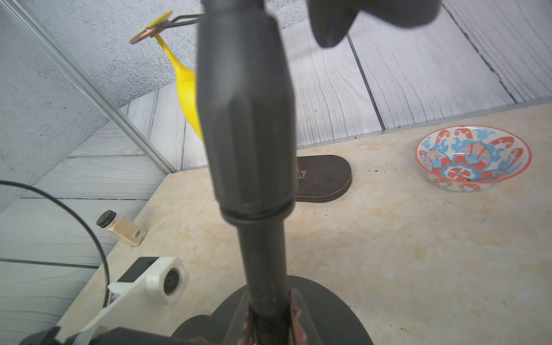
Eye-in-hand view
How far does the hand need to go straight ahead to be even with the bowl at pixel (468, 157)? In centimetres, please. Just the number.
23.6
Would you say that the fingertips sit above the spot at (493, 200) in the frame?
no
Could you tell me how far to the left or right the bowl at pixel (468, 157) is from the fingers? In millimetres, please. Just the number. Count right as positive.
313
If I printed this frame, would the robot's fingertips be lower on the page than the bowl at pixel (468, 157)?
yes
